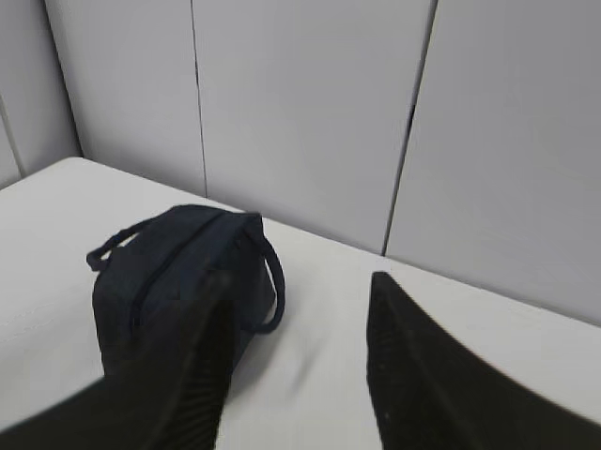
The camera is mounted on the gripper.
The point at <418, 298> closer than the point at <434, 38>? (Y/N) N
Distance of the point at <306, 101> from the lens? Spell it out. Seventy-three centimetres
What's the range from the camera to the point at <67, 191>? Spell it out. Ninety-three centimetres
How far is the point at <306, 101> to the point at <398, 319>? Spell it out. Sixty-seven centimetres
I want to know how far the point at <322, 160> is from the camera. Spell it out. Seventy-eight centimetres
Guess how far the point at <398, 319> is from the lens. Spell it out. Nine centimetres
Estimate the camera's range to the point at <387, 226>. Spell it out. Seventy-nine centimetres
